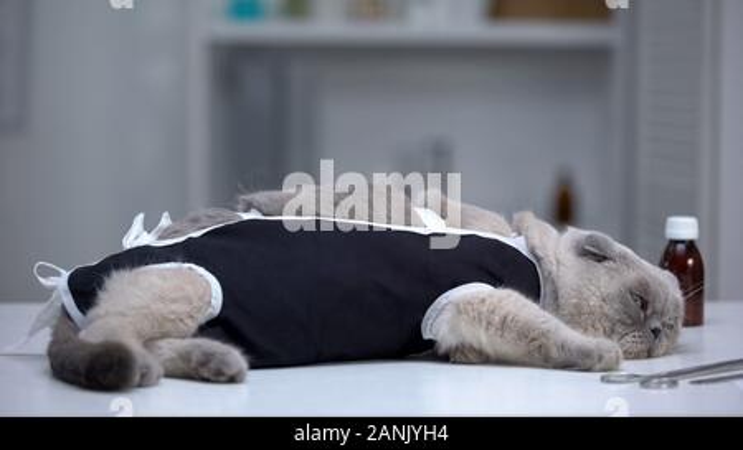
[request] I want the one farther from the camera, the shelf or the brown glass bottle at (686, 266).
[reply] shelf
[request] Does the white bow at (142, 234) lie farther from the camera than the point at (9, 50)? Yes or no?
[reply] No.
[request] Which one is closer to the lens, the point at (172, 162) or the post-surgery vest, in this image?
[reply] post-surgery vest
